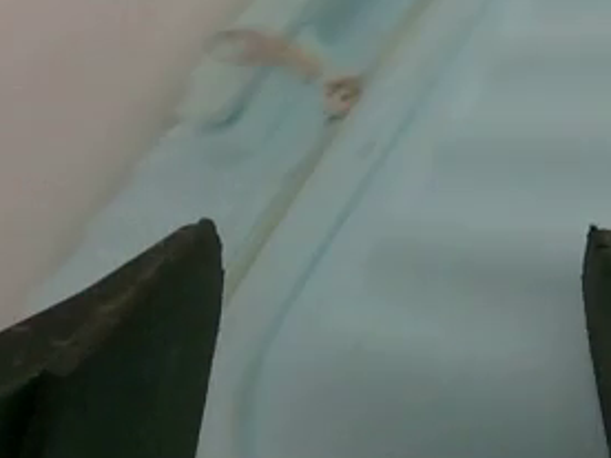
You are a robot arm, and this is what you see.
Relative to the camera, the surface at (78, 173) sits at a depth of 0.323 meters.
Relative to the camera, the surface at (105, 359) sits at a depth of 0.099 meters.
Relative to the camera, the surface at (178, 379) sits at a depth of 0.124 meters.
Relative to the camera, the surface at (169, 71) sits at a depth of 0.341 meters.
